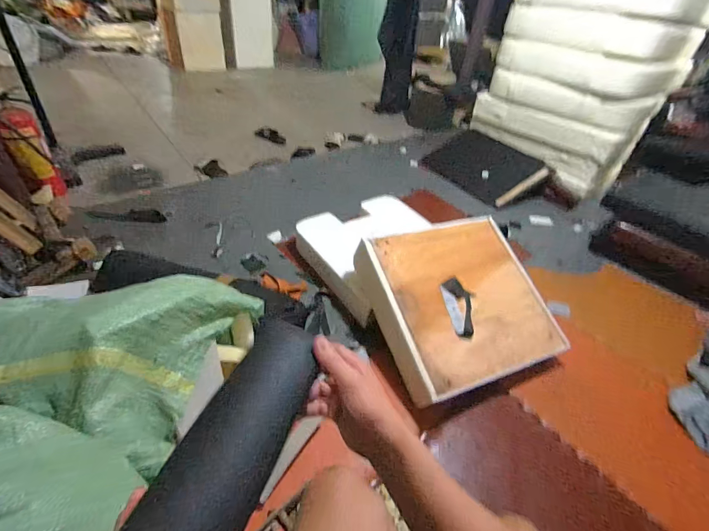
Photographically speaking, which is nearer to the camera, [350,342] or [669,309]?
[350,342]

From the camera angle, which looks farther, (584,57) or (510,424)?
(584,57)

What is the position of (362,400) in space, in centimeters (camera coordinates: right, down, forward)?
(0.9, 14.7, 38.9)

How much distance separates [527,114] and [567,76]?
0.262 m

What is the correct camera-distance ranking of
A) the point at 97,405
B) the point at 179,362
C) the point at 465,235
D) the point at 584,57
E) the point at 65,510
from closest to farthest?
the point at 65,510
the point at 97,405
the point at 179,362
the point at 465,235
the point at 584,57

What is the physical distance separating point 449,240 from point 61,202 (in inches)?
66.81

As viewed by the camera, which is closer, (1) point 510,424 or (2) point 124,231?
(1) point 510,424

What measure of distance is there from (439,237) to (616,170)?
166.4cm

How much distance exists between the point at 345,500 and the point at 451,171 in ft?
6.355

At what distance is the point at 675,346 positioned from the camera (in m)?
1.395

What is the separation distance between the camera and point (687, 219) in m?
1.586

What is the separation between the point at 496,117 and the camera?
2.185m

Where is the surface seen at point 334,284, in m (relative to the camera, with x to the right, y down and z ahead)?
(-0.071, 0.068, 1.260)

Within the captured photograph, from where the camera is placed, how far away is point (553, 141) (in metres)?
2.009

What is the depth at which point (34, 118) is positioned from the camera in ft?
5.170

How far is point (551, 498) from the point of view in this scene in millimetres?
942

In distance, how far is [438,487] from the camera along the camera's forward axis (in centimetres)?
36.3

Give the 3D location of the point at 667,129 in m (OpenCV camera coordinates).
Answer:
(1.775, -0.770, 2.023)

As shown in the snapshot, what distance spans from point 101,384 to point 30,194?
1482 millimetres

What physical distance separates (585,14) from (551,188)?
2.805 feet

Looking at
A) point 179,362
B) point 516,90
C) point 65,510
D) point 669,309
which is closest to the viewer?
point 65,510

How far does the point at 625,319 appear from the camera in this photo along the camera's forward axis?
61.52 inches

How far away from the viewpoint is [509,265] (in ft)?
4.097
